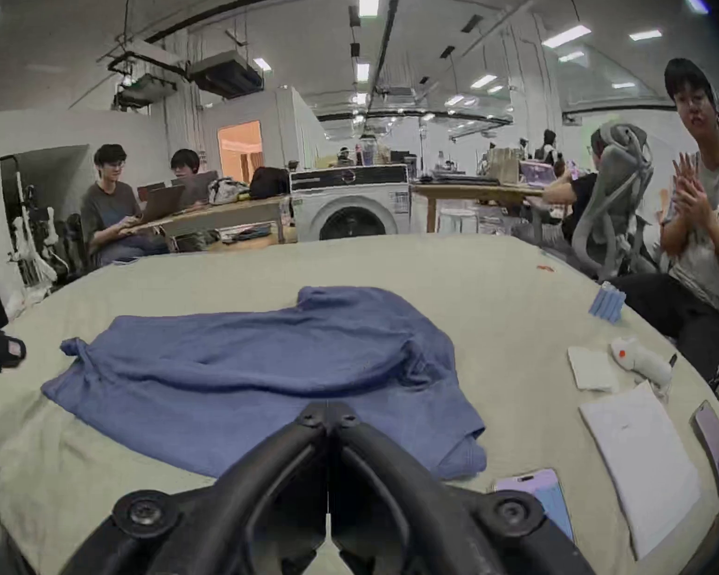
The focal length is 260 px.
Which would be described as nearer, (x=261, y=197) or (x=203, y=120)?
(x=261, y=197)

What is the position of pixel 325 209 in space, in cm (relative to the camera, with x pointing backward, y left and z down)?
(-127.8, 16.4, -39.3)

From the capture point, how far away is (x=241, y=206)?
1.13 metres

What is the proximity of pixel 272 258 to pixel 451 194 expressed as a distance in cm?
94.0

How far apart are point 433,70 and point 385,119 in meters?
2.32

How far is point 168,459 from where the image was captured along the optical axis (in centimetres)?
18.1

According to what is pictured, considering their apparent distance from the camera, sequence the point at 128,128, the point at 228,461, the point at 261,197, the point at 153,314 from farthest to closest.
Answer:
1. the point at 128,128
2. the point at 261,197
3. the point at 153,314
4. the point at 228,461

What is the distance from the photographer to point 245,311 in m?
0.49

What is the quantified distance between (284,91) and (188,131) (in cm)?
238.1

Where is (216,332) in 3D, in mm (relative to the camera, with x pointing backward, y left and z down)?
(-410, 248, 79)

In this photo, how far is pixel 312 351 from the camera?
0.36m

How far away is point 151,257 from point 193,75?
498.5cm

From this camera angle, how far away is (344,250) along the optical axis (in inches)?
34.77

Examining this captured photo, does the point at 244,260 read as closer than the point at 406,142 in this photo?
Yes

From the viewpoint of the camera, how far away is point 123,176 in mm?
3400

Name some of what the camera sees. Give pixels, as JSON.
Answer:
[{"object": "white toy", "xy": [637, 359]}]

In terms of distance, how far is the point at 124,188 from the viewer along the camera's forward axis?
1284 mm

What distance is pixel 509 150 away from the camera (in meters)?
1.17
